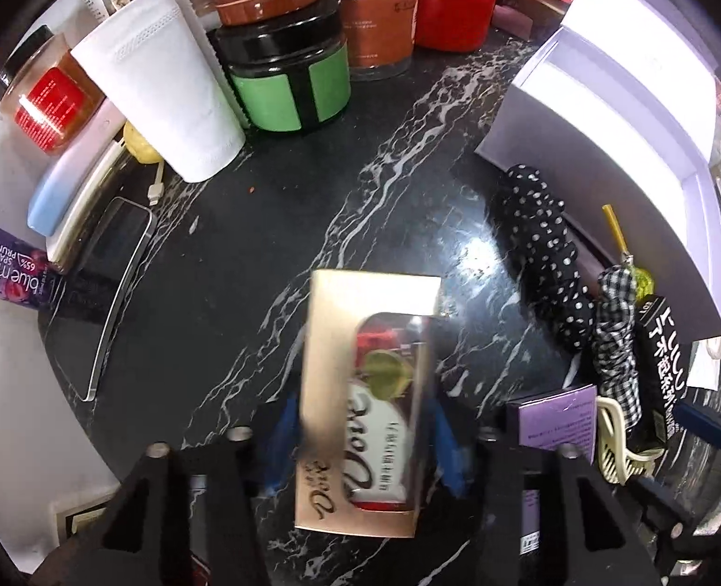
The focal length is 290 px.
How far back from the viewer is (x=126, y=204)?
15.3cm

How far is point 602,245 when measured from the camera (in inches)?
5.16

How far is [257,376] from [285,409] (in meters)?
0.048

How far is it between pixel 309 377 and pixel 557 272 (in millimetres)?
118

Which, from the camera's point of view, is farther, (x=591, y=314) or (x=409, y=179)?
(x=409, y=179)

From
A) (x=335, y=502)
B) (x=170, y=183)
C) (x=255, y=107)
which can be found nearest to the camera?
(x=335, y=502)

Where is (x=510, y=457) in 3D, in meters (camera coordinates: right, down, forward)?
(0.043, 0.046, 0.064)

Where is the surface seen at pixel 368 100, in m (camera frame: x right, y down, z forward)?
(0.005, -0.134, 0.168)

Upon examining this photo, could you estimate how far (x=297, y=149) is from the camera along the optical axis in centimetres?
15.9

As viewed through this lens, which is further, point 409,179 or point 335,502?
point 409,179

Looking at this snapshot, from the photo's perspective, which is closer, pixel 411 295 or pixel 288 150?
pixel 411 295

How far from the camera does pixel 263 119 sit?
0.483 feet

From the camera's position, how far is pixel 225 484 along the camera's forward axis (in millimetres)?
51

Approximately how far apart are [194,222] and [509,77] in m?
0.280

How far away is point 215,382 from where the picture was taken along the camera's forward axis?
0.127 meters

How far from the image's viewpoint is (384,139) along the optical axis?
0.158 meters

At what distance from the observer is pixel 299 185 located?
5.97 inches

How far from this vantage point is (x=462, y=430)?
0.079m

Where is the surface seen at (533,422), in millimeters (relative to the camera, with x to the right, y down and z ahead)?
(78, 57, 102)

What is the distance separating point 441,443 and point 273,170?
6.39 inches

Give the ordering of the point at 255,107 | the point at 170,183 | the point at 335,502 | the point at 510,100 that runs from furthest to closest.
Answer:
the point at 170,183 > the point at 255,107 > the point at 510,100 > the point at 335,502

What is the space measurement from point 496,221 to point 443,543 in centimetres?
17.8

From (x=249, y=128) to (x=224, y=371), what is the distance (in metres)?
0.158
